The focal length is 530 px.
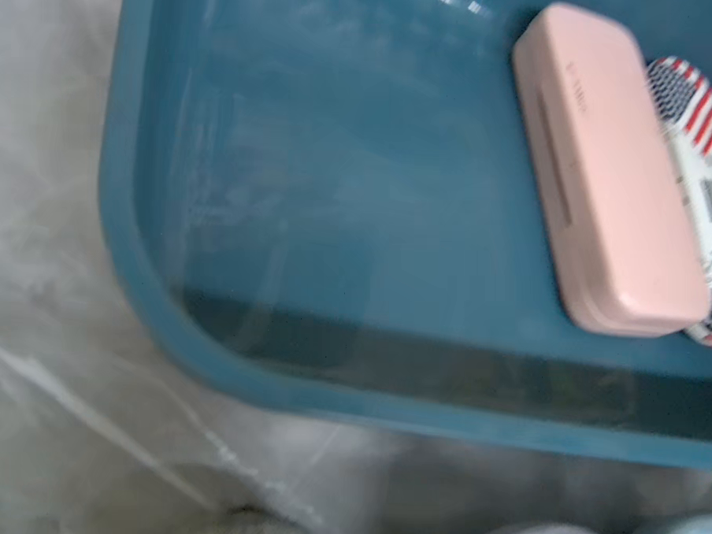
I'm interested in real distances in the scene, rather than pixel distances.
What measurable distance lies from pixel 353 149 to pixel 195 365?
0.150m

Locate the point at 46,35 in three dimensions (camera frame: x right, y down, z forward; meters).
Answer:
(-0.121, -0.083, 0.203)

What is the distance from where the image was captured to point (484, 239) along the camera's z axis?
0.259 m

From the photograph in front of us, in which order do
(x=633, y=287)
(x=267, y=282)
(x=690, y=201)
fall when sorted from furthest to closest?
1. (x=690, y=201)
2. (x=633, y=287)
3. (x=267, y=282)

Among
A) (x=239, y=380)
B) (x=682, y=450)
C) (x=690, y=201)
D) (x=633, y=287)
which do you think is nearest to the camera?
(x=239, y=380)

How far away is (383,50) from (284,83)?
0.197 feet

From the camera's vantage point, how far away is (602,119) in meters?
0.279

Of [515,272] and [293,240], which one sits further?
[515,272]

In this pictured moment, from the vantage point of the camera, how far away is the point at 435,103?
0.275 meters

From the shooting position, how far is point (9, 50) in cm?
19.4

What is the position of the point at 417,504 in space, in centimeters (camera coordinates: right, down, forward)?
(2.3, 8.7, 20.1)

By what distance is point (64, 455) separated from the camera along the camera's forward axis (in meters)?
0.155

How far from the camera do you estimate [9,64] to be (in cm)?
19.2

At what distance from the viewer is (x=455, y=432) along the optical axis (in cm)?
13.5

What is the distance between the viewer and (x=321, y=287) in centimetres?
21.2

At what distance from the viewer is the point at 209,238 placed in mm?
198

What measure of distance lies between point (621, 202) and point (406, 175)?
0.331 feet

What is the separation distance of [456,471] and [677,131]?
21.5 centimetres

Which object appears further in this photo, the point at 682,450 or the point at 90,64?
the point at 90,64

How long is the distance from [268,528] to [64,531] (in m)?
0.063

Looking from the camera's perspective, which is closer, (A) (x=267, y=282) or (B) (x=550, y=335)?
(A) (x=267, y=282)

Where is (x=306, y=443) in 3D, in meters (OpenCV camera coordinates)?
(-0.019, 0.062, 0.191)

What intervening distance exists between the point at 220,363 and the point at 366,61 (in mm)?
188
